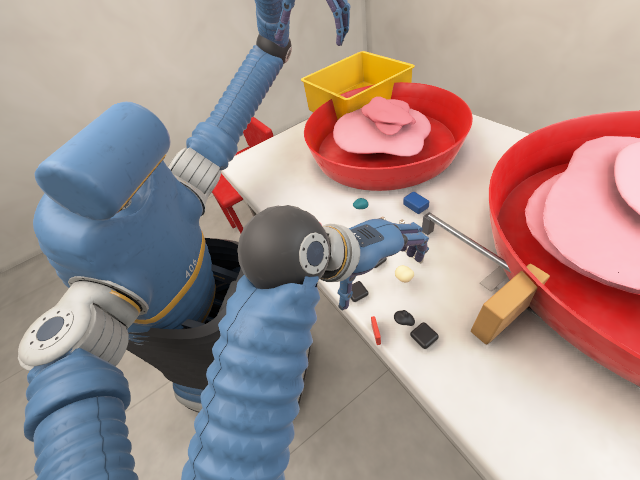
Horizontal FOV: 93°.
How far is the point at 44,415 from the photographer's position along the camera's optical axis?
435 millimetres

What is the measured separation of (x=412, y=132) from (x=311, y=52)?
6.781 feet

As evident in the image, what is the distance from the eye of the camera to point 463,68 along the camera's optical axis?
221.4 centimetres

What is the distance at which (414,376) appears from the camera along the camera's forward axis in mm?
601

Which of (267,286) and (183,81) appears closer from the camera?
(267,286)

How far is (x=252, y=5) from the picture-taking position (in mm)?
2162

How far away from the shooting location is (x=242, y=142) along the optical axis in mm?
2704

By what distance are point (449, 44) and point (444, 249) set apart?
212.2 cm

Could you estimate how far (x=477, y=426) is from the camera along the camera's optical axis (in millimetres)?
532

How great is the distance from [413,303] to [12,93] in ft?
8.02

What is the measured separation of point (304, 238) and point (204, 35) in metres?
2.46

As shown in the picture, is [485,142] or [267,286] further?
[485,142]

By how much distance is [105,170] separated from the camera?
0.46 meters

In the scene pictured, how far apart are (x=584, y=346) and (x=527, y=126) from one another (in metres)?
2.03

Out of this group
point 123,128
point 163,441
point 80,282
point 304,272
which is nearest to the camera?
point 304,272

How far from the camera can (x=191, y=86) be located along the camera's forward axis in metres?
2.23

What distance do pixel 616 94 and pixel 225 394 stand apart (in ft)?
7.60

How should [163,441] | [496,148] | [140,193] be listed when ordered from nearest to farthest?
[140,193] < [496,148] < [163,441]

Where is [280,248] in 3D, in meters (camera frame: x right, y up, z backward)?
(-0.032, -0.007, -0.248)

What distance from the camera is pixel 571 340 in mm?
571

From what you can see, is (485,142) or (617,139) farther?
(485,142)

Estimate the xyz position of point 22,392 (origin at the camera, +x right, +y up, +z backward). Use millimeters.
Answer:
(-1533, -786, -1558)

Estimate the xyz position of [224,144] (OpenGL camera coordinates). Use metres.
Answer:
(-0.275, 0.275, -0.870)
